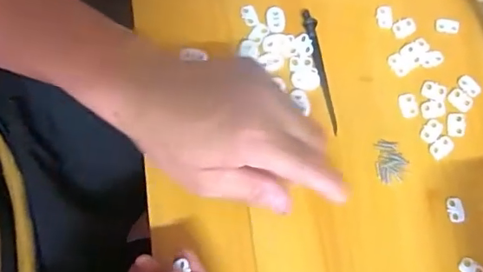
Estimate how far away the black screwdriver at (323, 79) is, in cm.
40.4
